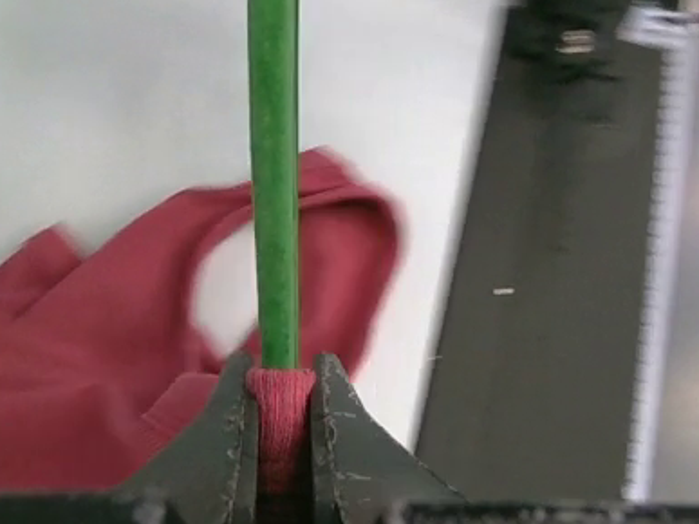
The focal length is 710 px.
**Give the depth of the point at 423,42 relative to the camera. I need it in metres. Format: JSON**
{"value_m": 0.439}

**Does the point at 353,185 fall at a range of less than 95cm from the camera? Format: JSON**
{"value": true}

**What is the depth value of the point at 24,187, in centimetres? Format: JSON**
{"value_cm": 35.4}

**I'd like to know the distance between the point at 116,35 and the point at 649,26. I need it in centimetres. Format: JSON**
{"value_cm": 33.9}

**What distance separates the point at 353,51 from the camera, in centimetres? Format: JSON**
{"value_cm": 42.5}

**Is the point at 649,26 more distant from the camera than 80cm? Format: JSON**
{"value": false}

